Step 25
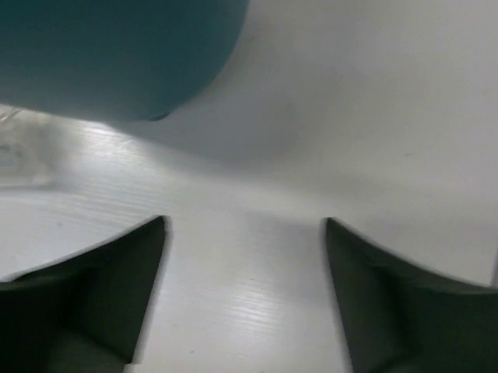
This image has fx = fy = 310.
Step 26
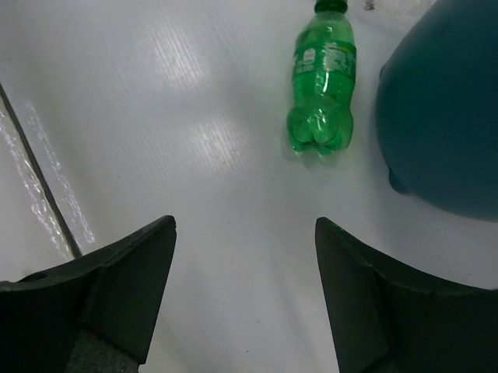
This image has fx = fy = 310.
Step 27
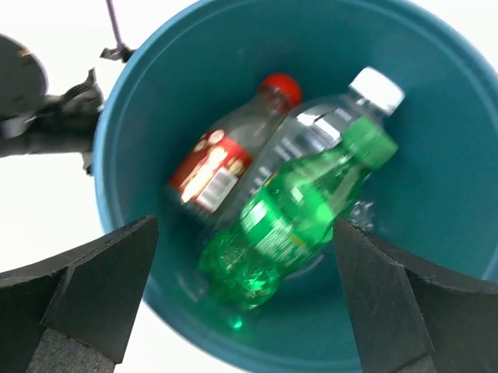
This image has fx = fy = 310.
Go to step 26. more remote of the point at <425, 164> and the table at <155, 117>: The table at <155, 117>.
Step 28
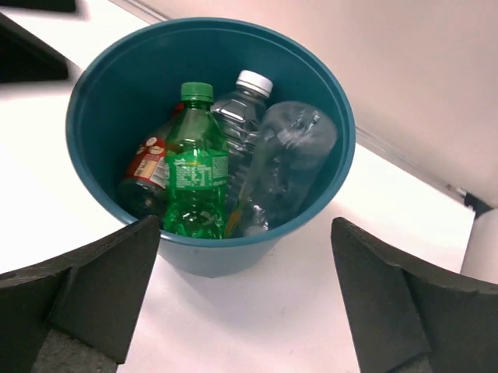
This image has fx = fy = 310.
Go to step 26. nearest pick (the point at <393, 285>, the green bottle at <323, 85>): The point at <393, 285>.
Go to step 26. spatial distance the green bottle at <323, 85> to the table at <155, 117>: 161 mm.
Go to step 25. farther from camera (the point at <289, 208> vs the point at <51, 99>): The point at <289, 208>.
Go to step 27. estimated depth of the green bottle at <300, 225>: 199 mm.
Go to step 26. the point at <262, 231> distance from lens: 301 mm.
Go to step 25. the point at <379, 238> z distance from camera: 289 mm.
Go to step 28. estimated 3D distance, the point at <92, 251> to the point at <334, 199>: 495 mm.
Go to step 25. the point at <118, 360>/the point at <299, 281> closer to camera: The point at <118, 360>.
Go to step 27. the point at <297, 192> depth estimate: 201 mm.
